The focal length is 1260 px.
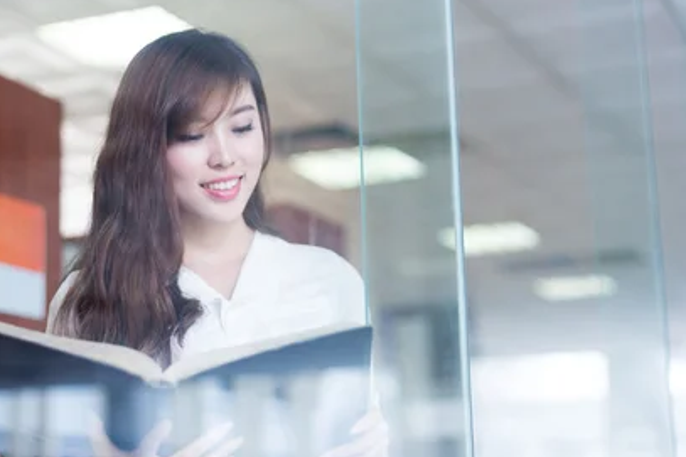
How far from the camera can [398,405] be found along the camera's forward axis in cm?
188

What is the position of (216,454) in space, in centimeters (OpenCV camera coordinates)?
(-18, 32, 179)

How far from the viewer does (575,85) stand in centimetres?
205

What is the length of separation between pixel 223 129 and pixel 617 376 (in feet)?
2.31

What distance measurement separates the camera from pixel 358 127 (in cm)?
201

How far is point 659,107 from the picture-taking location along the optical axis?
2.01m

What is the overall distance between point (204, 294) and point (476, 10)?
2.11 ft

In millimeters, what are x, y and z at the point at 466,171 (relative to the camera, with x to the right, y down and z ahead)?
(193, -90, 1979)

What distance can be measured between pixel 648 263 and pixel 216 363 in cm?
73

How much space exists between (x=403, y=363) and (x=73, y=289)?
20.9 inches

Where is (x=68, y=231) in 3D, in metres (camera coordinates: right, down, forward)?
(-0.46, 0.01, 2.08)

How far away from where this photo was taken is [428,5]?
80.1 inches

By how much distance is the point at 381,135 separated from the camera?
6.59 feet

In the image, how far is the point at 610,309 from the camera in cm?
195

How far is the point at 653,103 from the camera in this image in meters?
2.02

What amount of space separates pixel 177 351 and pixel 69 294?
26 cm

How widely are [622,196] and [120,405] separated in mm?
840

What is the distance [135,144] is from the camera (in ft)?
6.34
